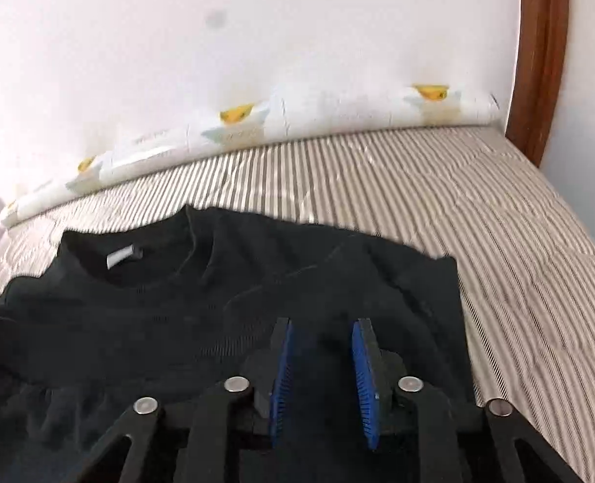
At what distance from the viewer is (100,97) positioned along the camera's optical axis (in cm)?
31.5

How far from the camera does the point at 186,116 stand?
0.355m

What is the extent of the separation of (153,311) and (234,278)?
2.61 inches

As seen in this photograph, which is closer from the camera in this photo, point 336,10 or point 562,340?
point 562,340

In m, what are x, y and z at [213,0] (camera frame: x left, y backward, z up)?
(0.106, -0.265, 0.286)

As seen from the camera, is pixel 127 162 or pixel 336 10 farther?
pixel 127 162

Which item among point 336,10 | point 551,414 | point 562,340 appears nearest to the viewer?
point 551,414

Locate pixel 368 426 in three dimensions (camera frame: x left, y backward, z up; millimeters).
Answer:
(-18, -67, -48)

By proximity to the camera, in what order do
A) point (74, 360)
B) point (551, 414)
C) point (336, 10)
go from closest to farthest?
point (551, 414)
point (74, 360)
point (336, 10)

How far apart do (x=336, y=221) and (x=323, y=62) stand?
223 millimetres

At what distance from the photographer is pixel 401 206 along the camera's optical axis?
0.832ft

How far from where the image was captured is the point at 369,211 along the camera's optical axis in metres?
0.255

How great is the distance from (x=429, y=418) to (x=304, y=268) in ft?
0.486

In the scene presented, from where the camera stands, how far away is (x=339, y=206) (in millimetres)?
265

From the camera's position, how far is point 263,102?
34.8 centimetres

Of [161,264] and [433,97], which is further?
[433,97]

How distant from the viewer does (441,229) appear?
230 mm

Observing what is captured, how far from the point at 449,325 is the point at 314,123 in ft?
0.898

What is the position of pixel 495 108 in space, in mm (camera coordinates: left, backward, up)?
(-261, -313, 183)

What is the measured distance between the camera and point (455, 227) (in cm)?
22.8

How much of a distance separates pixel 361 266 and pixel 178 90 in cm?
32.2

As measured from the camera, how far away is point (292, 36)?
0.310 m

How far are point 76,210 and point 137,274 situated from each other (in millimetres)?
252
